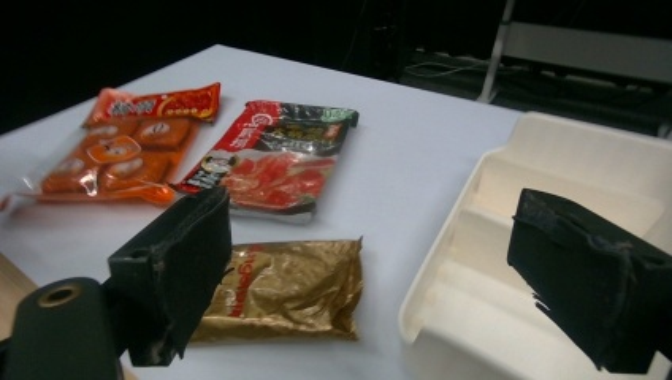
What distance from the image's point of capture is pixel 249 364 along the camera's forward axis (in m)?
0.239

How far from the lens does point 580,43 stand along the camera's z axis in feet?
4.759

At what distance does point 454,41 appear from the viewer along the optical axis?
2137 mm

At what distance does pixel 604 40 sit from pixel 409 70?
3.146 ft

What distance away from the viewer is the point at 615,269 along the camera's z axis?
63 millimetres

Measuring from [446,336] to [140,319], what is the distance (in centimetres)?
13.7

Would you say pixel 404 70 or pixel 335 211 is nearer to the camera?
pixel 335 211

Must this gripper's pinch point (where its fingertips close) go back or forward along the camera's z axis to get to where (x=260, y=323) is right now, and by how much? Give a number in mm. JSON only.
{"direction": "forward", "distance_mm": 122}

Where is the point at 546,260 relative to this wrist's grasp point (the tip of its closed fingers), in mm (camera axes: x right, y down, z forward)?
(41, 10, -31)

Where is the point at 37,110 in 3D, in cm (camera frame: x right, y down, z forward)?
(-83.7, -22.3, 96.1)

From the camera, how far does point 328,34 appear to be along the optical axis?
1.574 metres

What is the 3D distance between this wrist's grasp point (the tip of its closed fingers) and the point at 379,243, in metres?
0.210

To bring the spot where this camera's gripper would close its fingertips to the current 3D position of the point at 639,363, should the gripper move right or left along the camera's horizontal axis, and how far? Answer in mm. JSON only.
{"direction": "right", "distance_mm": 48}

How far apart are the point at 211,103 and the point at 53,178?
214 millimetres

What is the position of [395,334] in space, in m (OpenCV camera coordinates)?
(0.044, 0.106, 0.251)

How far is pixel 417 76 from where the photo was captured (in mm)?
2033

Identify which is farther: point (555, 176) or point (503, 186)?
point (503, 186)

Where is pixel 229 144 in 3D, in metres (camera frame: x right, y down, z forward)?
(-0.122, -0.051, 0.395)

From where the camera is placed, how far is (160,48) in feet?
4.184

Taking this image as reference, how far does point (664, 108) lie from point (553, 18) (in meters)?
0.716

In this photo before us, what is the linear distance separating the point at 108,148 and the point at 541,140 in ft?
1.519

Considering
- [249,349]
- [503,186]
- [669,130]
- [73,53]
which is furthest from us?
[669,130]

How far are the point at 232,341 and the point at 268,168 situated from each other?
6.98 inches

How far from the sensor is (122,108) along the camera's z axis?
1.671 ft

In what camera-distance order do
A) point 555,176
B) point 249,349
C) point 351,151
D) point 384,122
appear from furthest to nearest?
1. point 384,122
2. point 351,151
3. point 555,176
4. point 249,349

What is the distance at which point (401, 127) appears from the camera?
18.16 inches

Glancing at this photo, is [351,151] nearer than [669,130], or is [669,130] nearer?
[351,151]
